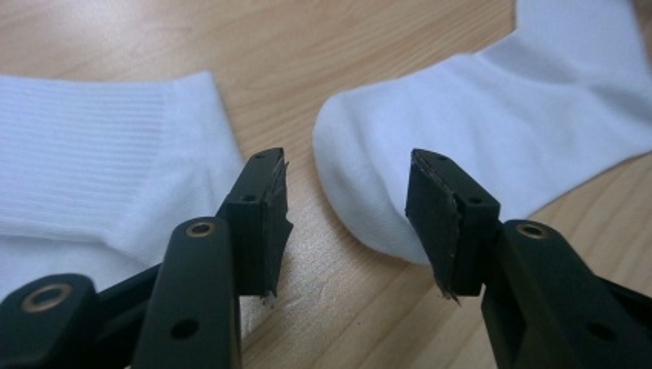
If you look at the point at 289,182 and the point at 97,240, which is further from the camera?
the point at 289,182

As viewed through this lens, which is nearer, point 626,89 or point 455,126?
point 455,126

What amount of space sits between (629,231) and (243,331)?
0.156 metres

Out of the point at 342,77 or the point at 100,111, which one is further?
the point at 342,77

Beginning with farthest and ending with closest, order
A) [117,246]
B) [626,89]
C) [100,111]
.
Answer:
[626,89]
[100,111]
[117,246]

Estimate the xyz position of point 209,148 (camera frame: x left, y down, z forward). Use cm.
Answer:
(4.2, -1.3, 12.3)

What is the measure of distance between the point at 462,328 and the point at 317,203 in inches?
2.61

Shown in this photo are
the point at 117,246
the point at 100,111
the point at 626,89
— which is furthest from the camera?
the point at 626,89

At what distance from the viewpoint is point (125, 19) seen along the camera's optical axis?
0.543ft

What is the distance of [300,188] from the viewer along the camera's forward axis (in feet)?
0.430

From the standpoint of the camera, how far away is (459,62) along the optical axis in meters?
0.173

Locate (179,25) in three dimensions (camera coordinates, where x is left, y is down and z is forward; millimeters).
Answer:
(73, -80, 167)

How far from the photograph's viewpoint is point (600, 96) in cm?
17.0

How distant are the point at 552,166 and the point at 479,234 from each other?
0.100 meters

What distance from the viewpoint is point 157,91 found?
0.136 metres

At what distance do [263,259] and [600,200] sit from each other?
146mm

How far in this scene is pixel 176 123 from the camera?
0.128 metres

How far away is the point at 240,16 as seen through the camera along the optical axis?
17.4 centimetres

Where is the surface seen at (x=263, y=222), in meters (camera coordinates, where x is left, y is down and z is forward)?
(0.014, 0.009, 0.077)

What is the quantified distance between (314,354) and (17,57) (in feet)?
0.589

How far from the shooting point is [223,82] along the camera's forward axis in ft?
0.499

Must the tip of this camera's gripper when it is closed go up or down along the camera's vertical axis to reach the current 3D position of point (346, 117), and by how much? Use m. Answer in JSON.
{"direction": "up", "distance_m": 0.033}

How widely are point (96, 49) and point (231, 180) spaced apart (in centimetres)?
10.4

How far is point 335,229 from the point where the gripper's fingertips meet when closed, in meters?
0.017

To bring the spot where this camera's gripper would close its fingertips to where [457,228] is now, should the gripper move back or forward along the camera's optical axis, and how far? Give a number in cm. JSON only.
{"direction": "back", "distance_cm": 3.7}

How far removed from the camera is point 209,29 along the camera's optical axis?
0.548ft

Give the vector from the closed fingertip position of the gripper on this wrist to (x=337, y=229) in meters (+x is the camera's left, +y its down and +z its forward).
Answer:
(0.006, 0.010, 0.012)
